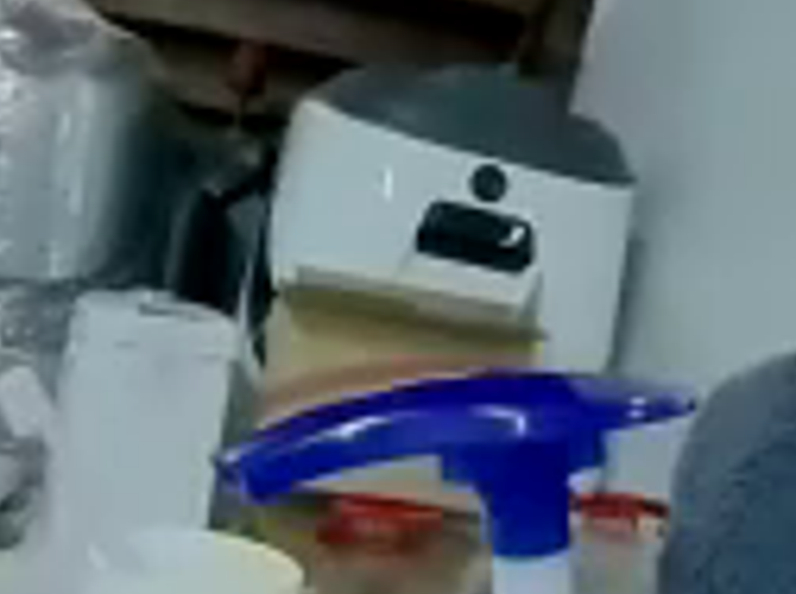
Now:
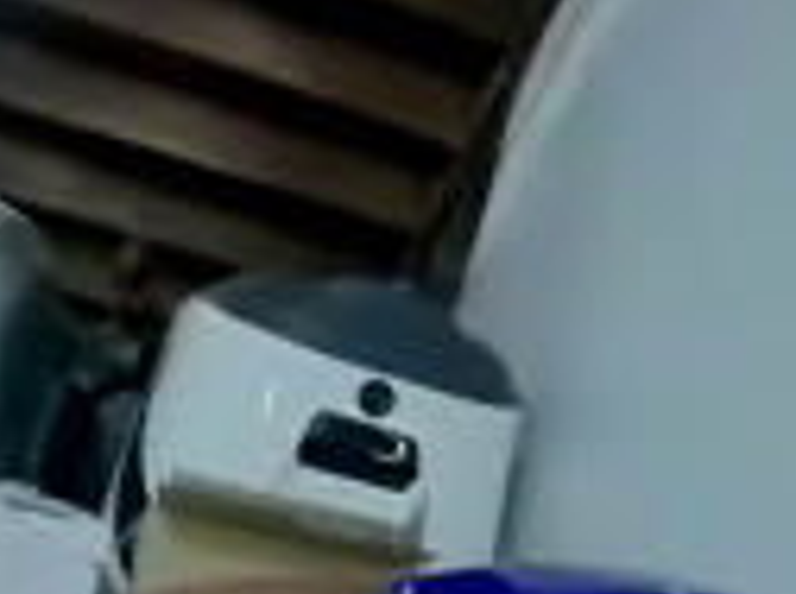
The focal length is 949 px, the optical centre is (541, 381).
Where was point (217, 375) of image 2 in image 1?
[333, 172]
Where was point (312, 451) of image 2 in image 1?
[430, 240]
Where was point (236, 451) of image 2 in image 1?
[356, 244]
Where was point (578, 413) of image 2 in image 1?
[692, 191]
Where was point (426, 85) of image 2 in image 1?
out of view
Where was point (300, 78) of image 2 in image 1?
out of view
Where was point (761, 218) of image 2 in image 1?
out of view
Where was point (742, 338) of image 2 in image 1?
out of view
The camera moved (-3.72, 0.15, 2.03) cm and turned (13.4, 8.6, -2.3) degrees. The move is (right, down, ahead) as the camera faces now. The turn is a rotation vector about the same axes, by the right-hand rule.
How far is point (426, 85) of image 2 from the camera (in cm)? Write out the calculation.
Match in image 1: out of view, so can't triangulate
Estimated depth ~ 204.5 cm
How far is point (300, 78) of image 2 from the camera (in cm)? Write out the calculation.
Match in image 1: out of view, so can't triangulate
Estimated depth ~ 195.5 cm
